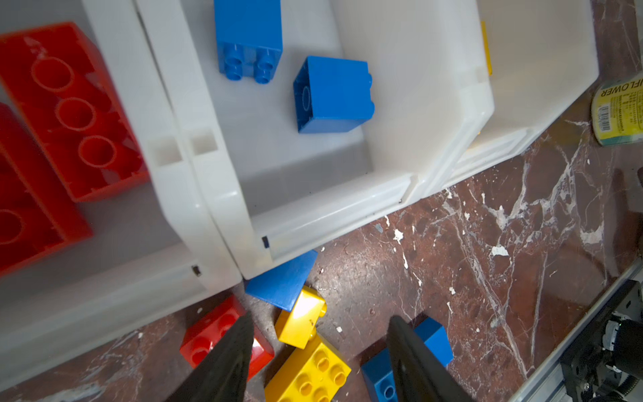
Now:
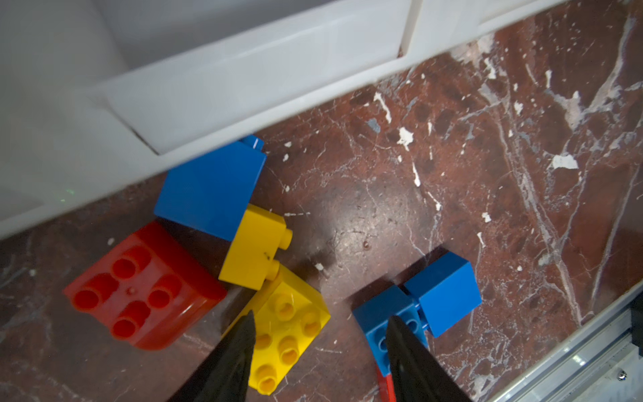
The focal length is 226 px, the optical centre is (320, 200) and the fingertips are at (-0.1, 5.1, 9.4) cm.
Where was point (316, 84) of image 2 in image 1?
[358, 220]
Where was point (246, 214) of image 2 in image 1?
[301, 293]
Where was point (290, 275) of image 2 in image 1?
[322, 337]
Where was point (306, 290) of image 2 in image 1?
[332, 349]
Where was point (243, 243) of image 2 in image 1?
[298, 313]
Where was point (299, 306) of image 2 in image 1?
[333, 361]
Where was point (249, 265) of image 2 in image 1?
[300, 329]
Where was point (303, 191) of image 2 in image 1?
[332, 272]
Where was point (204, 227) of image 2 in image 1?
[275, 302]
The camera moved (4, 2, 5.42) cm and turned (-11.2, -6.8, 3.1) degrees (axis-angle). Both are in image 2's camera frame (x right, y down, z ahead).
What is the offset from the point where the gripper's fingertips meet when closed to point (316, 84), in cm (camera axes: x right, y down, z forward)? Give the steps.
Same point in image 1: (358, 220)
Lens distortion: small, but non-square pixels can throw off triangulation
Estimated depth ≈ 7.6 cm
Right of the camera ≈ -0.1 cm
Down from the camera ≈ -3.6 cm
From the fingertips = (right, down, depth) - fingertips = (-0.1, -3.6, 7.6) - (-0.1, 5.1, 9.4) = (0.0, -8.7, -1.8) cm
If I closed now, would that point be between the fingertips? no
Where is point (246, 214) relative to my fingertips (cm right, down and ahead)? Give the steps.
Same point in image 1: (301, 293)
Lens distortion: small
With the camera's turn undone = (301, 293) rotated by (11.2, 6.8, -3.1) degrees = (332, 245)
Shift in x = 332 - 246 = 86 px
Pixels from centre = 332 - 320 = 12 px
Depth = (focal length · move right - pixels from centre · move ahead) / shift = (226 · 4 - 12 · 5.42) / 86 = (904 - 65.04) / 86 = 838.96 / 86 = 9.8 cm
Right of the camera = (x - centre x) · depth / focal length = (246 - 320) · 9.8 / 226 = -3.2 cm
Down from the camera = (y - centre y) · depth / focal length = (214 - 200) · 9.8 / 226 = 0.6 cm
From the fingertips = (right, down, depth) - fingertips = (-3.2, 0.6, 9.8) - (-0.1, 5.1, 9.4) = (-3.1, -4.5, 0.4) cm
If I closed now, would that point be between the fingertips? no
